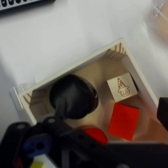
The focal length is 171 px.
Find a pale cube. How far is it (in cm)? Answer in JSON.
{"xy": [122, 87], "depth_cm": 21.1}
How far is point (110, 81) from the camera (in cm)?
21.0
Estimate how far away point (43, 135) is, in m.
0.113
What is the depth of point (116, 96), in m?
0.211
